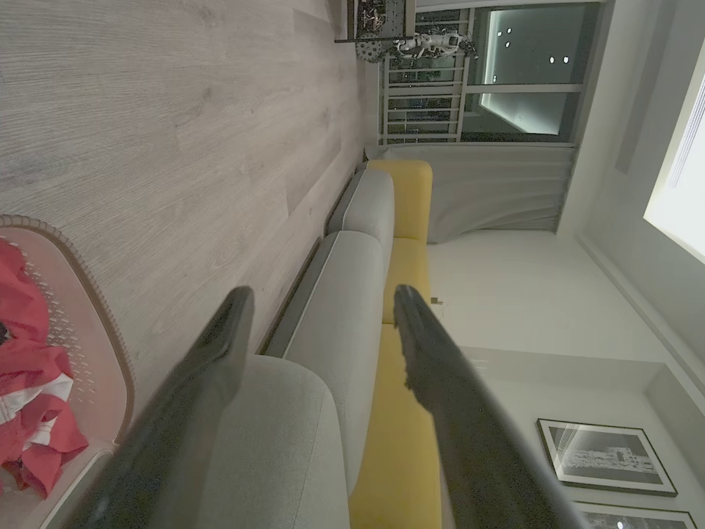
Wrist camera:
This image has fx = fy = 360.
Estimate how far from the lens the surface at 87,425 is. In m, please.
0.406
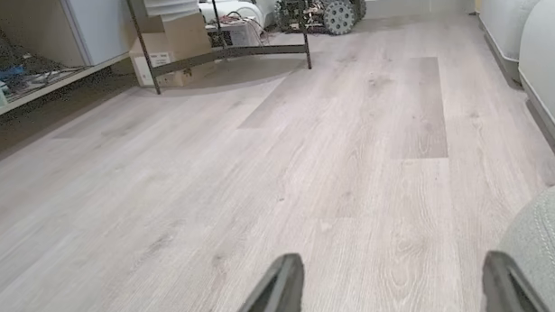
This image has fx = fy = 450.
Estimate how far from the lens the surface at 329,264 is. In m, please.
0.869
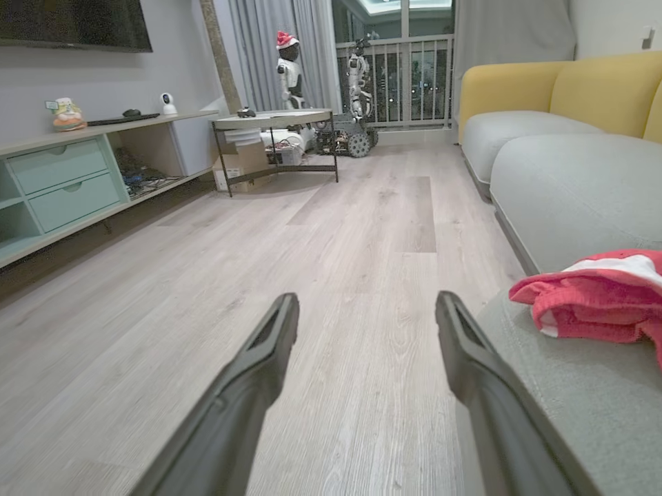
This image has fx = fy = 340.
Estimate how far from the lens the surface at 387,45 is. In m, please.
3.530
